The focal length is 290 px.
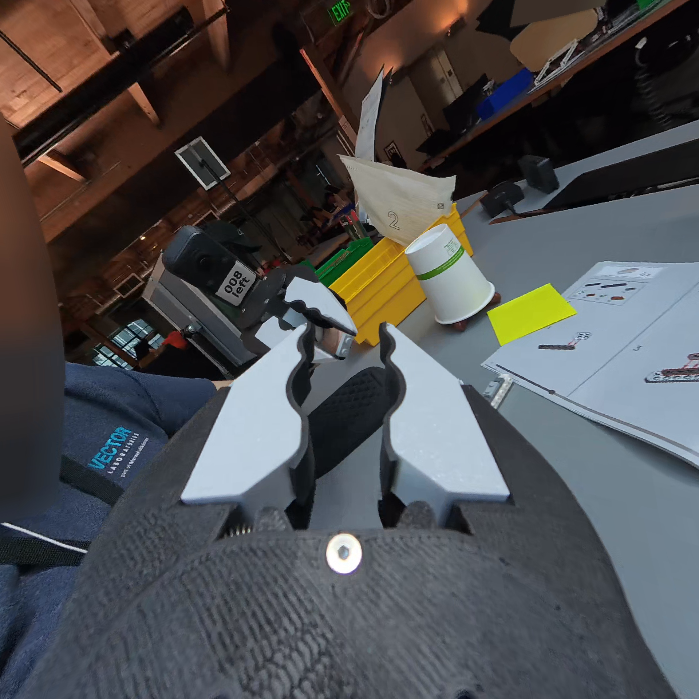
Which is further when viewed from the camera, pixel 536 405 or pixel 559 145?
pixel 559 145

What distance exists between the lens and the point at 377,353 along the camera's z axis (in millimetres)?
516

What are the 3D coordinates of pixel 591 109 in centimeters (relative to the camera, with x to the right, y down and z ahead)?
(125.1, -124.2, 151.9)

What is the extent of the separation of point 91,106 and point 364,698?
172.13 inches

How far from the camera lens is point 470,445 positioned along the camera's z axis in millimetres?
74

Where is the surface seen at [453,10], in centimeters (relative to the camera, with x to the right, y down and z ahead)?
(172.5, -561.0, 485.1)

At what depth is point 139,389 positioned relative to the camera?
402 mm

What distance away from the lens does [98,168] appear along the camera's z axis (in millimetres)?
3954

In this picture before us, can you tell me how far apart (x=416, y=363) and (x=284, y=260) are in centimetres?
429.2

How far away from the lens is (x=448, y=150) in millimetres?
2193

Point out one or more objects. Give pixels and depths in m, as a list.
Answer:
- light grey long plate (499, 389): 0.277 m
- paper bag (401, 204): 0.555 m
- booklet (605, 359): 0.244 m
- yellow note (529, 314): 0.343 m
- upturned white cup (450, 276): 0.373 m

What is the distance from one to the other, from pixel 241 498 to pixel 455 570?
0.043 m

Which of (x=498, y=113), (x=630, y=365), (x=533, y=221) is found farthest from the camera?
(x=498, y=113)

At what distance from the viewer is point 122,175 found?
4.058 meters

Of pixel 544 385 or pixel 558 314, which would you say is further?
pixel 558 314

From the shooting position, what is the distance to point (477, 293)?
38.2 cm

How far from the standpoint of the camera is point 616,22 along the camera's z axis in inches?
56.15

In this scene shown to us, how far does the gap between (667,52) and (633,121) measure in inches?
11.28
